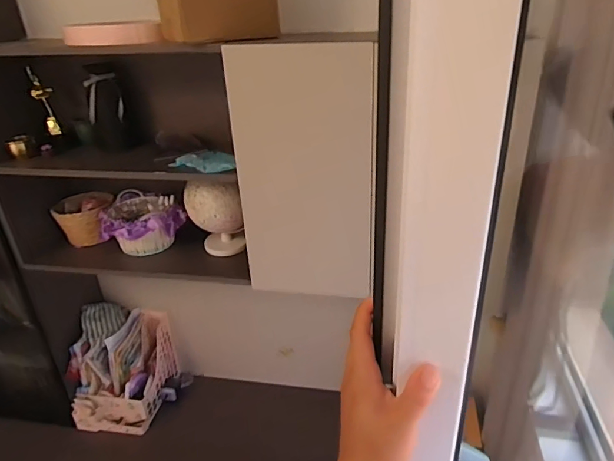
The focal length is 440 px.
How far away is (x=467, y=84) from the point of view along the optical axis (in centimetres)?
23.3

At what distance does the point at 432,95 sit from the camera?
239 mm

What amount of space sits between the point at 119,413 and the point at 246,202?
1045mm

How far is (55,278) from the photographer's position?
1446 mm

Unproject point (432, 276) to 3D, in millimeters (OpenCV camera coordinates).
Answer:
(84, 31, 292)

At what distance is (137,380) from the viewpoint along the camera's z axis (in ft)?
5.205

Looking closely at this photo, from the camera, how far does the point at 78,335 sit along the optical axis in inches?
62.36

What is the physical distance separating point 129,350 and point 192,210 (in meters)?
0.665

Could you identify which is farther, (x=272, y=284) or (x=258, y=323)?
(x=258, y=323)

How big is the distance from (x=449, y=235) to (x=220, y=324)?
169.4cm

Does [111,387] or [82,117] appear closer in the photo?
[82,117]

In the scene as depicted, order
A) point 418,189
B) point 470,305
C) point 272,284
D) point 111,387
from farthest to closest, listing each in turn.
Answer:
1. point 111,387
2. point 272,284
3. point 470,305
4. point 418,189

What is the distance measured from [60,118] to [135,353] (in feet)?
2.682

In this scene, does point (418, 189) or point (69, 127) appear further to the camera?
point (69, 127)

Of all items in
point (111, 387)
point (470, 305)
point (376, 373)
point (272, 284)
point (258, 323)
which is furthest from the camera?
point (258, 323)

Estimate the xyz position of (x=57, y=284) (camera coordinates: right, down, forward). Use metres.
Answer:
(-0.798, 0.173, 1.454)

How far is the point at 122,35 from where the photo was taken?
0.999m

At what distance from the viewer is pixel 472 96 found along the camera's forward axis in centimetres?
23.5

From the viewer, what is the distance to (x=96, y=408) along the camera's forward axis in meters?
1.583

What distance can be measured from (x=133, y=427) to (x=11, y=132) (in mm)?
1058

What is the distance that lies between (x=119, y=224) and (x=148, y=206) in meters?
0.110

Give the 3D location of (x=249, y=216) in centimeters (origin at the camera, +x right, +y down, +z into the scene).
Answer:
(-13.9, -3.4, 108.0)

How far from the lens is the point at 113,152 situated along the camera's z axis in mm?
1243
